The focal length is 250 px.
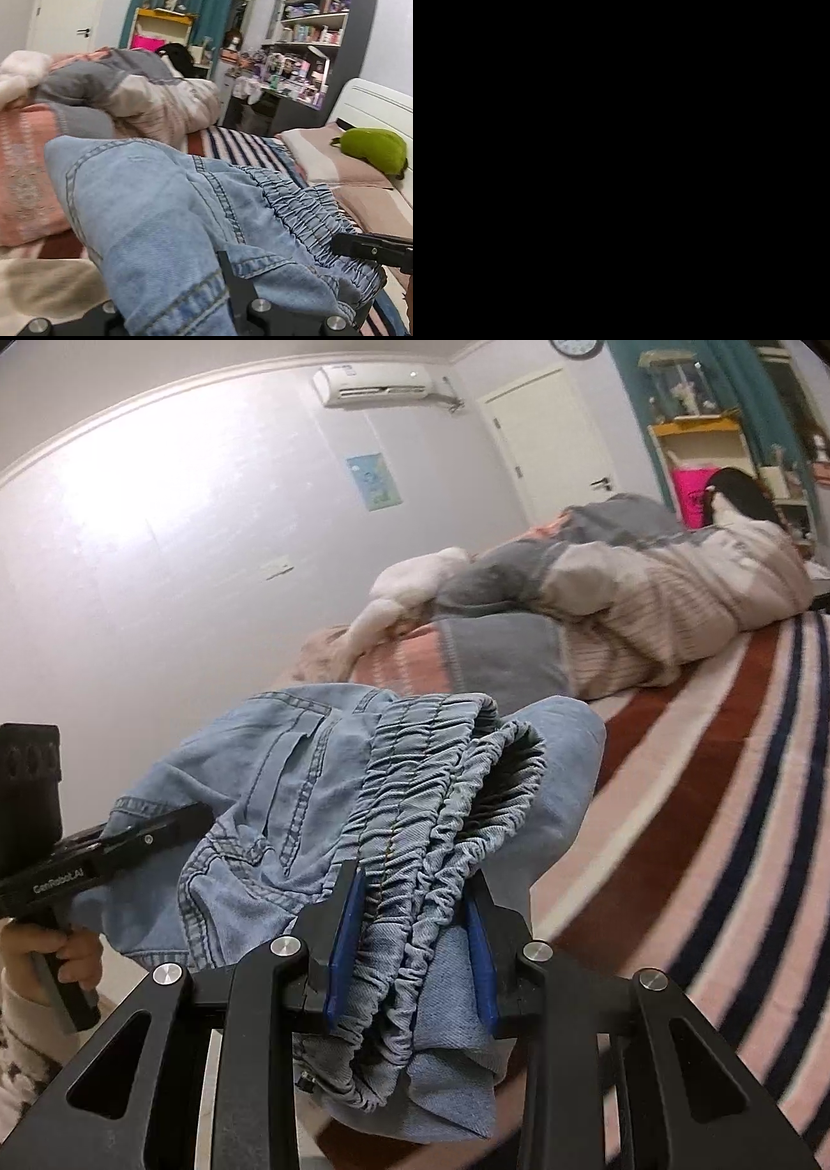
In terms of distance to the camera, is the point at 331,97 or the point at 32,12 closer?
the point at 331,97

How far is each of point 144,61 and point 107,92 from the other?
0.361 m

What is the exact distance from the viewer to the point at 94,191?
0.110m

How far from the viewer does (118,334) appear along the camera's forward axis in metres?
0.064

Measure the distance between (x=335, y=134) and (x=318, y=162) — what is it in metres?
0.439

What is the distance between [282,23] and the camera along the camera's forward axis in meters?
2.358

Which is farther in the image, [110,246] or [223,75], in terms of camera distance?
[223,75]

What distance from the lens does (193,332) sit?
60 mm

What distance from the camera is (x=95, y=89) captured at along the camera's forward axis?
1.812ft

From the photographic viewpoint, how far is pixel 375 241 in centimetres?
16.9

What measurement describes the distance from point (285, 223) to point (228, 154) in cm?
90.0

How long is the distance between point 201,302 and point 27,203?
407mm

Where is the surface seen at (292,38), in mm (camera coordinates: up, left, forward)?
(1323, -887, 2205)

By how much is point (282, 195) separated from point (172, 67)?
1.877 meters

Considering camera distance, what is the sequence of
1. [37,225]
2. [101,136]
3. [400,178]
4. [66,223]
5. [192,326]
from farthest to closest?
[400,178] → [101,136] → [66,223] → [37,225] → [192,326]

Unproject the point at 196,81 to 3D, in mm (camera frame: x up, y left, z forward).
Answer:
(407, 42, 1137)

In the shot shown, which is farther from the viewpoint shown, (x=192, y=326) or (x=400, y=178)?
(x=400, y=178)

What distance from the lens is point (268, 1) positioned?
2.621 m

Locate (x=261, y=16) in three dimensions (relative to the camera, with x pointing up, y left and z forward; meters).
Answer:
(1.921, -0.724, 2.715)

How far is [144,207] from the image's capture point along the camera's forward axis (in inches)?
3.77

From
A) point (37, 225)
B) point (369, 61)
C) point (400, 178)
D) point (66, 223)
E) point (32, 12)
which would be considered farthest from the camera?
point (32, 12)

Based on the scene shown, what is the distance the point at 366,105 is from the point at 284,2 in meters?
1.757

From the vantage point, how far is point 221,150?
3.612 feet
